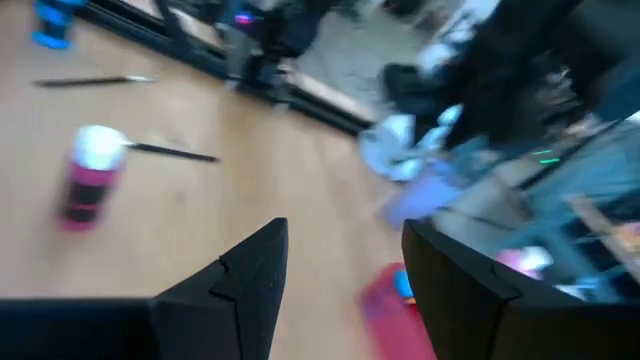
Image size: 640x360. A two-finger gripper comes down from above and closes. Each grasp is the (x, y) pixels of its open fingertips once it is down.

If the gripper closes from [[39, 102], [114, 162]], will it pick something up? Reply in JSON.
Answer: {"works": false, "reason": "finger_hits_object"}

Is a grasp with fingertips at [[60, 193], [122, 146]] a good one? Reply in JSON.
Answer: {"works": true}

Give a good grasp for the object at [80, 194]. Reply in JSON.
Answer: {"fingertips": [[53, 158], [130, 176]]}

